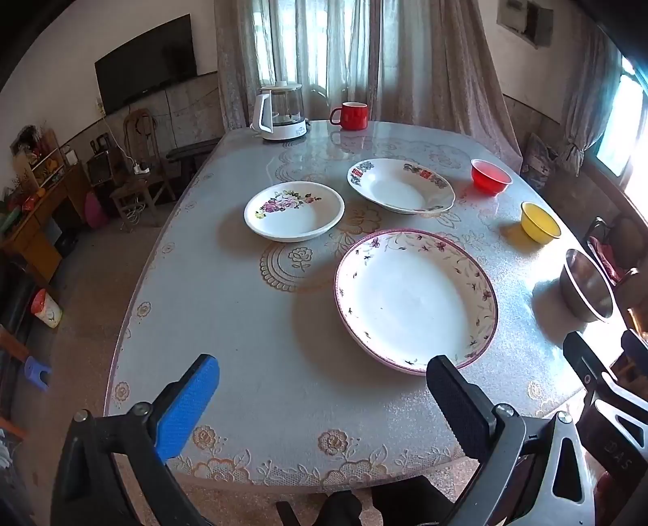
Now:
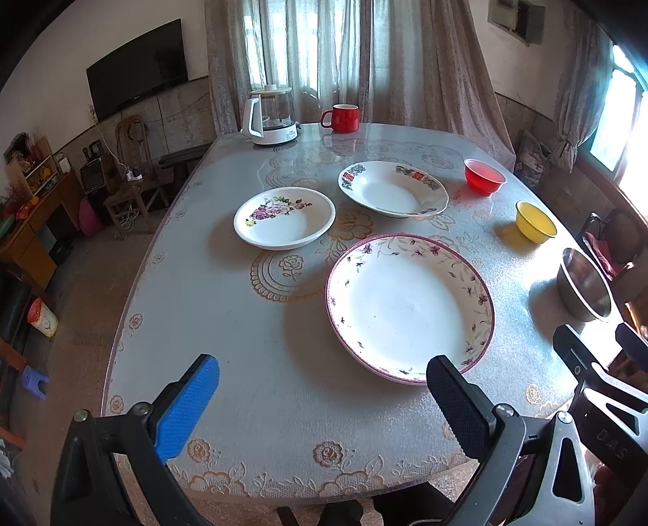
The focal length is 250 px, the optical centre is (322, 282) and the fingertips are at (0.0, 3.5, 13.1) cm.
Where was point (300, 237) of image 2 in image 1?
[309, 230]
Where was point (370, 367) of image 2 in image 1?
[377, 356]
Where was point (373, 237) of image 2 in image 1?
[381, 232]
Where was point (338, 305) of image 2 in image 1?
[345, 296]
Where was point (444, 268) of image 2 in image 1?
[449, 263]
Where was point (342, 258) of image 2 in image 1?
[351, 251]
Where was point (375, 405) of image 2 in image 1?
[380, 394]
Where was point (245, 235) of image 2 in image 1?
[255, 227]
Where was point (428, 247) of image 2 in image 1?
[434, 243]
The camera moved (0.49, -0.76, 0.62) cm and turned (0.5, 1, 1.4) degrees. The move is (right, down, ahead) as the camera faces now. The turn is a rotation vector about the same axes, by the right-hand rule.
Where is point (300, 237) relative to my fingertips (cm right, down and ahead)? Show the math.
Same point in image 1: (309, 230)
Lens distortion: small
Without the rotation = (309, 230) rotated by (-0.5, -1, -1.4) degrees = (303, 233)
Disparity in y = 233 - 237 = -4 px, too small to triangulate
Estimated depth ≈ 36.4 cm
Right of the camera = (x - centre x) × depth / focal length = (300 - 322) × 36.4 / 250 = -3.2 cm
Down from the camera = (y - centre y) × depth / focal length = (237 - 282) × 36.4 / 250 = -6.6 cm
Offset = (right, down, depth) - fingertips = (-3.2, -6.6, 36.4) - (0.0, 3.5, 13.1) = (-3.2, -10.1, 23.3) cm
Between the fingers? no
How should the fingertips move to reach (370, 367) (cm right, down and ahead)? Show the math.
Same point in image 1: (377, 356)
Lens distortion: too large to triangulate
Estimated depth ≈ 21.4 cm
Right of the camera ≈ 4.4 cm
Down from the camera ≈ 7.7 cm
Offset = (right, down, depth) - fingertips = (4.4, 7.7, 21.4) - (0.0, 3.5, 13.1) = (4.4, 4.2, 8.3) cm
Between the fingers? no
